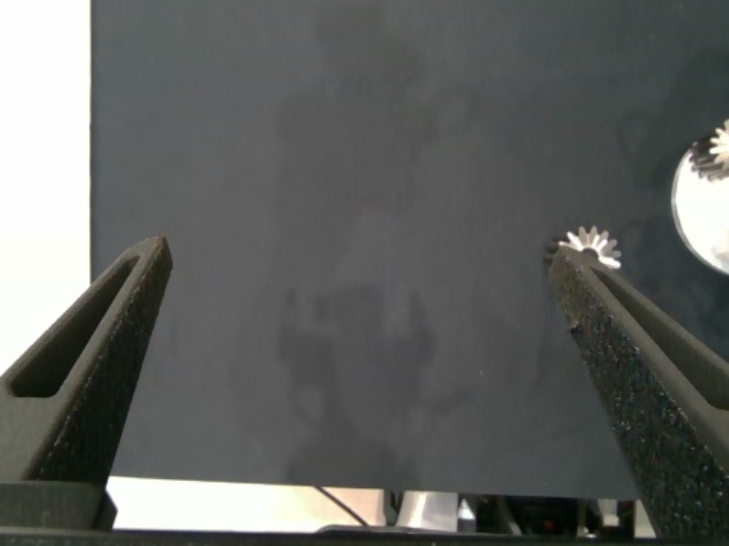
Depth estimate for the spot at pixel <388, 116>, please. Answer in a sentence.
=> The spot at pixel <388, 116> appears at a camera distance of 43.8 centimeters.
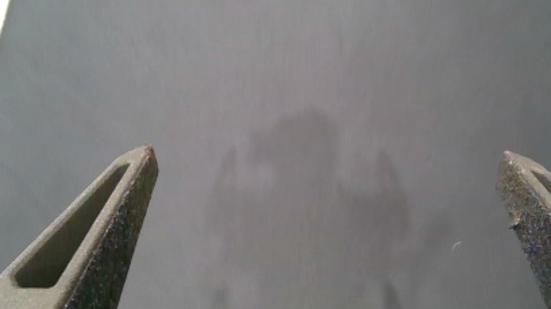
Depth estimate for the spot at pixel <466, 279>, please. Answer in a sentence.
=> The spot at pixel <466, 279> appears at a camera distance of 27.8 centimeters.
